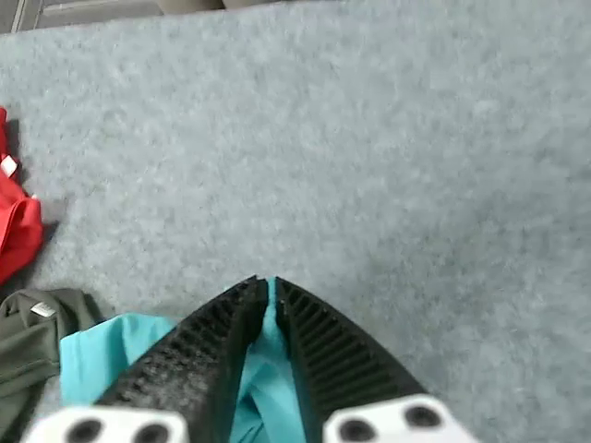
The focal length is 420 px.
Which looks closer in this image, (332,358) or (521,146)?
(332,358)

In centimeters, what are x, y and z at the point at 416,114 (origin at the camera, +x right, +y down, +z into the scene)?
(9.9, -7.8, 32.8)

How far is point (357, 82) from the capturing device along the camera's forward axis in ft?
1.140

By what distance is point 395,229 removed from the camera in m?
0.317

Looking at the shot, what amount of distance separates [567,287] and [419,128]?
0.149 metres

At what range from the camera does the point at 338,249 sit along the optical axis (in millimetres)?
327

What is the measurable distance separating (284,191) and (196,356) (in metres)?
0.259

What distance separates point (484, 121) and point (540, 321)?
0.478 ft

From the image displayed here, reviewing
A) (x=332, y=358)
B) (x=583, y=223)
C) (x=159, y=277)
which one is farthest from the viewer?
(x=159, y=277)

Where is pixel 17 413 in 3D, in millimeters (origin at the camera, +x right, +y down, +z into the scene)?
(-218, 159, 334)

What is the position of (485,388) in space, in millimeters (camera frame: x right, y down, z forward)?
(129, 115, 279)

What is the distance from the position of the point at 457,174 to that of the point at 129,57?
0.331m

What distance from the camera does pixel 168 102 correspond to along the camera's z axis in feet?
1.311

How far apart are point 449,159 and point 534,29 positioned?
11.6cm

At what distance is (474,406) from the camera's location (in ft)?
0.915

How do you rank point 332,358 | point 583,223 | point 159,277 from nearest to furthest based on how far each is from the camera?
1. point 332,358
2. point 583,223
3. point 159,277

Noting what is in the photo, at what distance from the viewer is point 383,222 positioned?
0.320m

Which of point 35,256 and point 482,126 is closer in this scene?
point 482,126

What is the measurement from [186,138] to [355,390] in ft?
1.108

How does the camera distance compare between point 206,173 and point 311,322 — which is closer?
point 311,322

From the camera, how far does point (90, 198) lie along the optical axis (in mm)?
405

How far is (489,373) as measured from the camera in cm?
28.0

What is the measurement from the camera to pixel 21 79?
1.511ft
